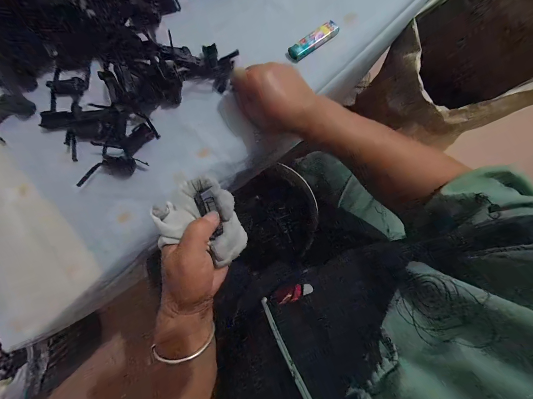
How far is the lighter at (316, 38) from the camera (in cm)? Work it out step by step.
Endpoints: (289, 57), (336, 25)
Real span ≈ 8.4 cm
Span in the image = √((336 − 289)² + (57 − 25)²) = 57 px
Focal length ≈ 230 px
Depth = focal length × real span / span in the image = 230 × 8.4 / 57 = 33.9 cm
